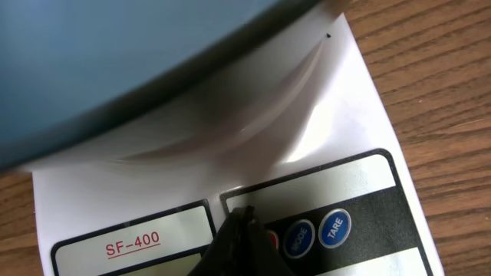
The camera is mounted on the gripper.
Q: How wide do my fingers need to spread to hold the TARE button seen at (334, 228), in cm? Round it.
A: That'd be about 1 cm.
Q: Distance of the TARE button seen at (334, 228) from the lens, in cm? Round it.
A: Close to 9 cm.
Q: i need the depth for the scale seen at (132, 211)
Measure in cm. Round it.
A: Estimated at 10 cm.
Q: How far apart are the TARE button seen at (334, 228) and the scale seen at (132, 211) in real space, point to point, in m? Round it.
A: Best guess: 0.08 m.
